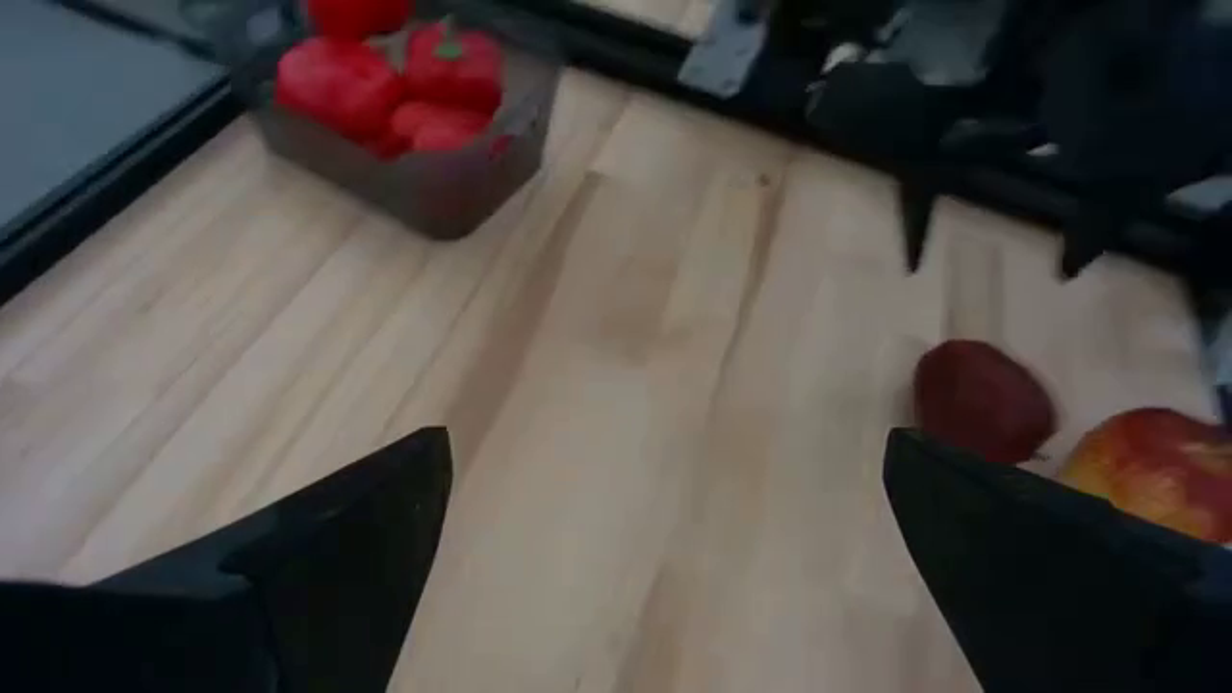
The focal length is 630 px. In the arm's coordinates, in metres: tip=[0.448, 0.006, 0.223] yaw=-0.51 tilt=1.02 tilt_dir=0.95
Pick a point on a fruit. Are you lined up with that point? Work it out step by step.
Fruit: pixel (986, 412)
Spot straight below the gripper: (564, 690)
Gap right in the image ≈ 0.215 m
Gap up in the image ≈ 0.128 m
Image right, in the arm's axes = (cos(yaw), sin(yaw)) = (cos(-0.51), sin(-0.51)) = (0.873, -0.488)
Image up, in the arm's axes = (-sin(yaw), cos(yaw)) = (0.488, 0.873)
Move = gap right × image right + gap up × image up = 0.215 × (0.873, -0.488) + 0.128 × (0.488, 0.873) = (0.250, 0.007) m
New position = tip + move = (0.448, 0.006) + (0.250, 0.007) = (0.698, 0.013) m
Length of the move = √(0.250² + 0.007²) = 0.250 m
Lined up (within 0.02 m)? 0.250 ≥ 0.02, so no
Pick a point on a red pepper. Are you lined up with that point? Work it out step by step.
Red pepper: pixel (455, 58)
Spot straight below the gripper: (564, 690)
Gap right in the image ≈ -0.098 m
Gap up in the image ≈ 0.338 m
Image right, in the arm's axes = (cos(yaw), sin(yaw)) = (cos(-0.51), sin(-0.51)) = (0.873, -0.488)
Image up, in the arm's axes = (-sin(yaw), cos(yaw)) = (0.488, 0.873)
Move = gap right × image right + gap up × image up = -0.098 × (0.873, -0.488) + 0.338 × (0.488, 0.873) = (0.079, 0.343) m
New position = tip + move = (0.448, 0.006) + (0.079, 0.343) = (0.527, 0.349) m
Length of the move = √(0.079² + 0.343²) = 0.352 m
Lined up (within 0.02 m)? 0.352 ≥ 0.02, so no
